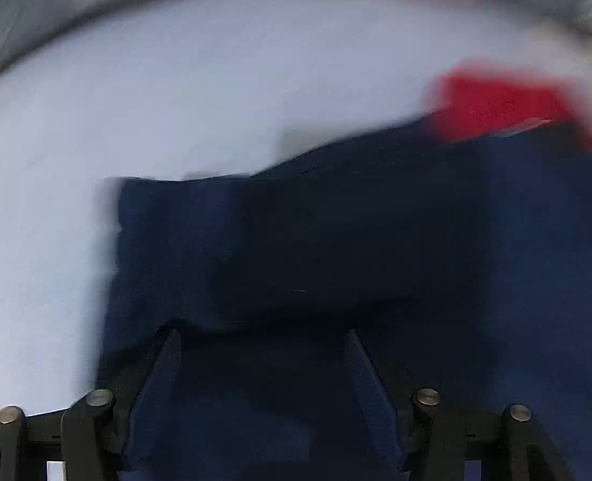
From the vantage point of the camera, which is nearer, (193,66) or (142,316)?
(142,316)

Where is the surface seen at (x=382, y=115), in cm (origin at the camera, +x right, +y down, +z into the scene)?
(5.1, -7.3, 17.9)

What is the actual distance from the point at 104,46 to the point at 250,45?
114mm

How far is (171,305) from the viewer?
0.448 ft

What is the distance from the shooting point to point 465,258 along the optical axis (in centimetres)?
13.4

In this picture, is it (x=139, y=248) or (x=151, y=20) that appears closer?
(x=139, y=248)

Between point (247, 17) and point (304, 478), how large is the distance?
10.91 inches

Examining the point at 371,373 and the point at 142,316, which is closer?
the point at 371,373

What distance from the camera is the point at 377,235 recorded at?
0.140m

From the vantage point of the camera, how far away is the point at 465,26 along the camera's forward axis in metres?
0.220

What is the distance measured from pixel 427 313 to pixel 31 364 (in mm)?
197

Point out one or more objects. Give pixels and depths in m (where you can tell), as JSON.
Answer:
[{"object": "navy blue garment", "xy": [373, 236]}, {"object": "pale worktop", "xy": [105, 102], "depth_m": 0.173}]

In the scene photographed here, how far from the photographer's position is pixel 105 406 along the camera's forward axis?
0.213ft

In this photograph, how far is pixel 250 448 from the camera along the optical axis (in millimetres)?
119

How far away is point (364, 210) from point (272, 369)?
0.078m

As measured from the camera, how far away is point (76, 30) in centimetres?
19.4

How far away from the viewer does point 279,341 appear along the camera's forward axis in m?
0.135

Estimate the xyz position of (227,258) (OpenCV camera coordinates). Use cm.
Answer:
(-3.0, 0.8, 14.2)
